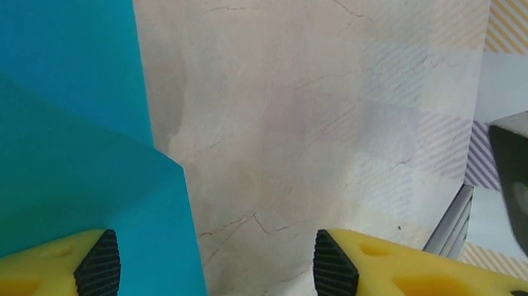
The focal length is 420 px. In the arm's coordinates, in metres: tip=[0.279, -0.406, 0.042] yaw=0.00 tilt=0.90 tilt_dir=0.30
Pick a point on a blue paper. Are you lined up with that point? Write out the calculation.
Blue paper: pixel (16, 146)
Spot straight below the gripper: (158, 223)
Error right in the picture ~ -0.032 m
Error up in the picture ~ 0.029 m
Picture right, in the arm's axes = (cos(yaw), sin(yaw)) = (cos(0.00), sin(0.00)) = (1.000, 0.000)
Picture up, in the arm's axes = (-sin(yaw), cos(yaw)) = (0.000, 1.000)
Move = error right * picture right + error up * picture up = -0.032 * (1.000, 0.000) + 0.029 * (0.000, 1.000) = (-0.032, 0.029) m
Target = tip + move = (0.279, -0.406) + (-0.032, 0.029) = (0.247, -0.377) m
Distance to move = sqrt((-0.032)**2 + 0.029**2) = 0.043 m
Lined up (within 0.02 m)? 0.043 >= 0.02, so no
